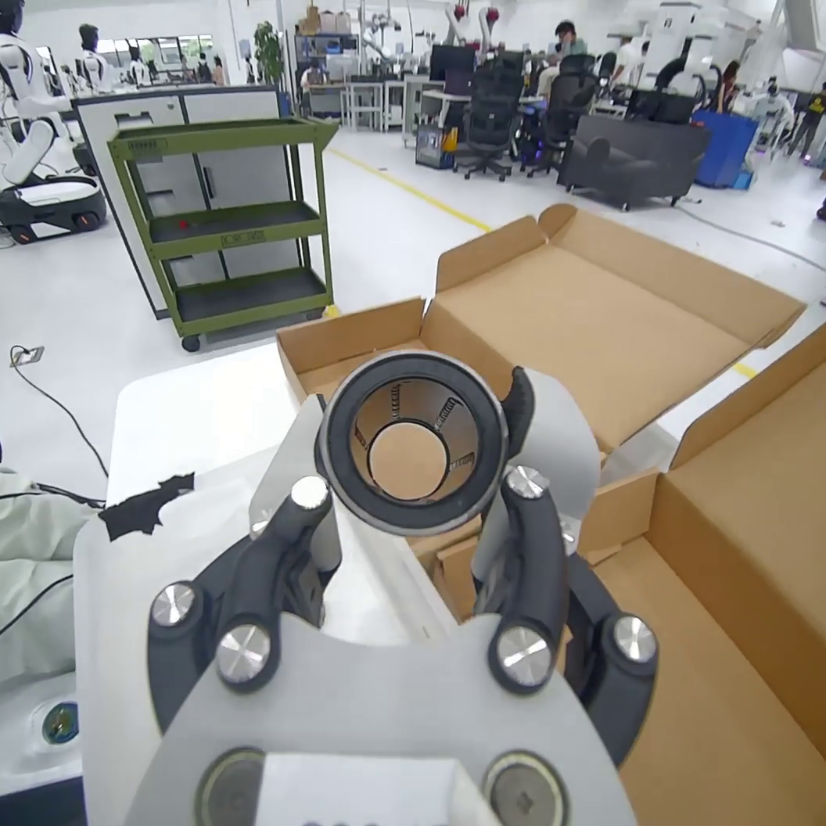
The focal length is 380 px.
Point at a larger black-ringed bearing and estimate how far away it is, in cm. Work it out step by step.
Pixel: (359, 403)
Edges: (389, 532), (437, 354)
Span in pixels = sqrt((437 - 389)**2 + (532 - 354)**2) = 184 px
Physical span ~ 4.9 cm
Distance from the camera = focal length * physical span / span in pixels = 380 * 4.9 / 184 = 10.1 cm
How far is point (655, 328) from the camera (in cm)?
39.8
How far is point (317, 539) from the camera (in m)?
0.083
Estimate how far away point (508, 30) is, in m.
4.251
